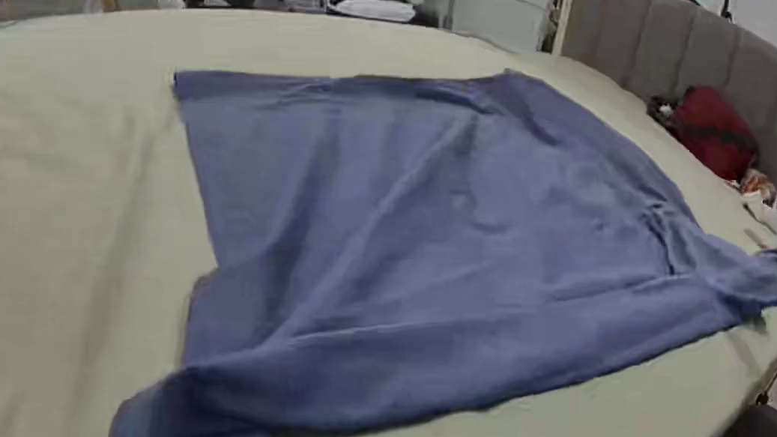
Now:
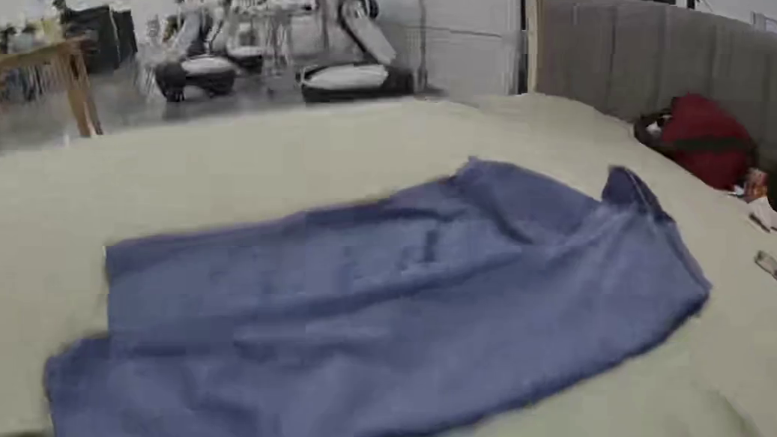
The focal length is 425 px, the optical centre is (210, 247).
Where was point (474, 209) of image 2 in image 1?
[505, 109]
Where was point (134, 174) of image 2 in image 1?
[181, 37]
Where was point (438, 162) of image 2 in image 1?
[472, 76]
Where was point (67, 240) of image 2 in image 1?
[122, 73]
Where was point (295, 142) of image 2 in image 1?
[338, 37]
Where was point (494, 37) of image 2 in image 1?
[525, 4]
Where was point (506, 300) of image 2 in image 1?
[539, 173]
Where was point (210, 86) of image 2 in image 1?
out of view
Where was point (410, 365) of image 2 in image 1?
[468, 190]
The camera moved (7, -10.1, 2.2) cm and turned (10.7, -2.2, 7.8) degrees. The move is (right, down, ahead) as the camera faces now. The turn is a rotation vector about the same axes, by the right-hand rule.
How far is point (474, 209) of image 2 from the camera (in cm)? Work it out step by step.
Same point in image 1: (505, 109)
Lens distortion: too large to triangulate
Depth by eye ~ 44.2 cm
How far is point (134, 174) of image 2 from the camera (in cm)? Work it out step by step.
Same point in image 1: (181, 37)
Lens distortion: too large to triangulate
Depth by eye ~ 74.1 cm
